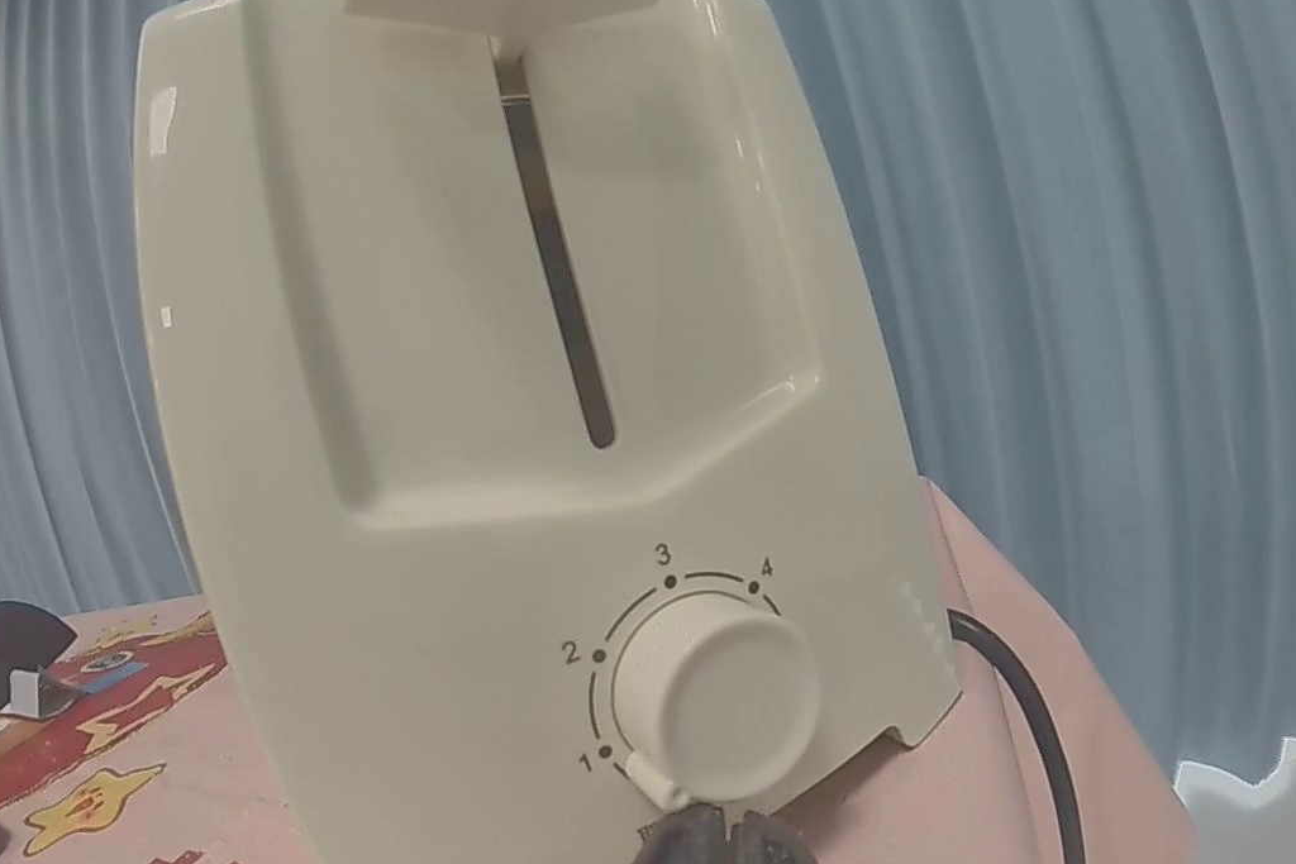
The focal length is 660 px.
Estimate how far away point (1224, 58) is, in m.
0.52
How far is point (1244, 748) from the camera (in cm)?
86.7
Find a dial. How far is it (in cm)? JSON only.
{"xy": [703, 698], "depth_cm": 8.5}
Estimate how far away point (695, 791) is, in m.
0.09
